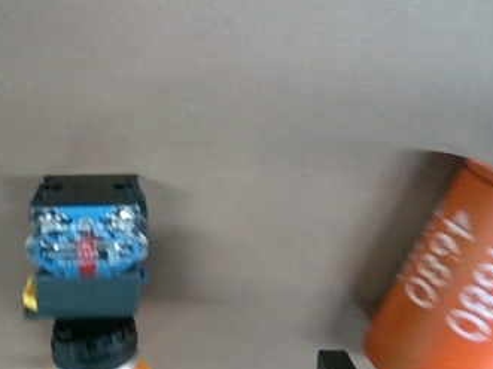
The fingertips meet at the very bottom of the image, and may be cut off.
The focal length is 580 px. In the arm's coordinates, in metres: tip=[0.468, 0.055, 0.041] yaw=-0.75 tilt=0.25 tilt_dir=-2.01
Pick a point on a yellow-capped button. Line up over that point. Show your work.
Yellow-capped button: pixel (91, 290)
Where the gripper would land: (146, 271)
Gap right in the image ≈ -0.017 m
Gap up in the image ≈ 0.011 m (as if seen from straight overhead; perspective puts the point's pixel below the landing spot)
Image right, in the arm's axes = (cos(yaw), sin(yaw)) = (cos(-0.75), sin(-0.75)) = (0.732, -0.682)
Image up, in the arm's axes = (-sin(yaw), cos(yaw)) = (0.682, 0.732)
Move = gap right × image right + gap up × image up = -0.017 × (0.732, -0.682) + 0.011 × (0.682, 0.732) = (-0.005, 0.020) m
Goal = tip + move = (0.468, 0.055) + (-0.005, 0.020) = (0.463, 0.075) m
Length of the move = √((-0.005)² + 0.020²) = 0.021 m
Lined up before the move (within 0.02 m)? 0.021 ≥ 0.02, so no
